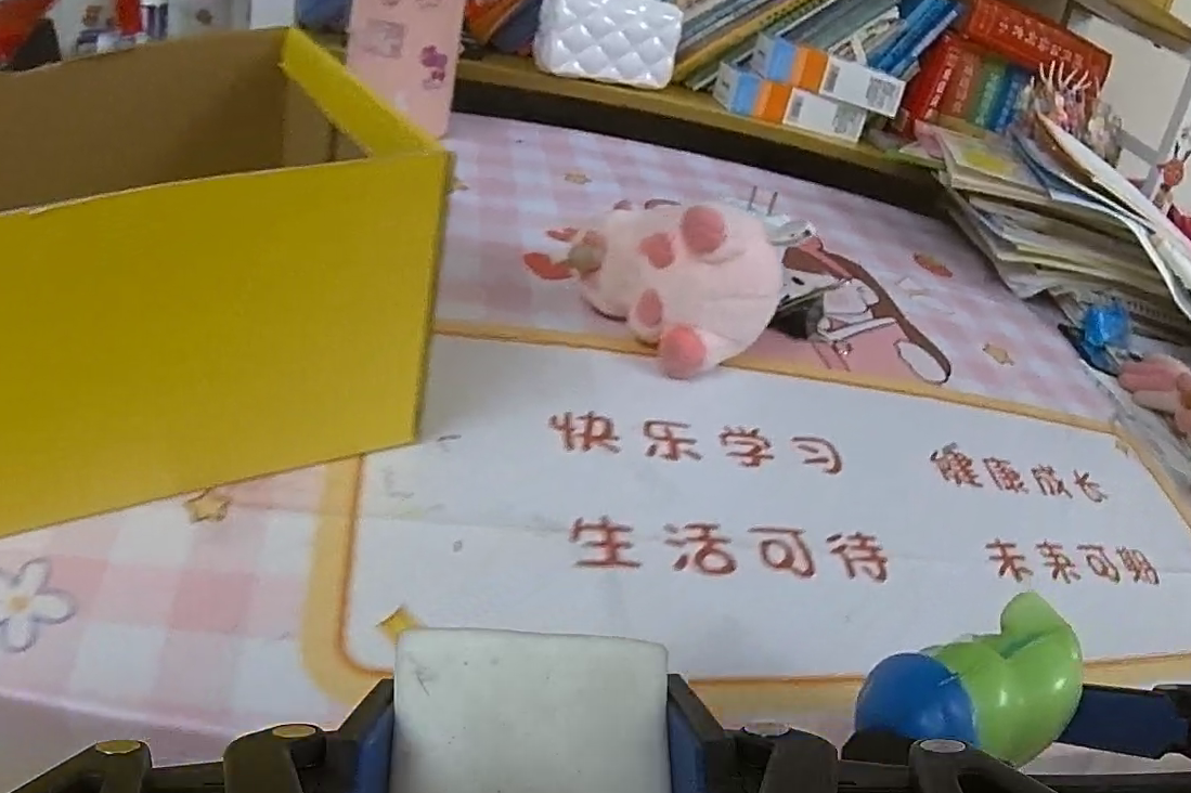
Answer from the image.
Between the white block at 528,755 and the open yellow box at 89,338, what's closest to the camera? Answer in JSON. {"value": "white block"}
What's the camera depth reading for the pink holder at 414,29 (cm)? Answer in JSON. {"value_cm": 50.0}
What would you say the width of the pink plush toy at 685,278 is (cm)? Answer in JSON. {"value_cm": 9.4}
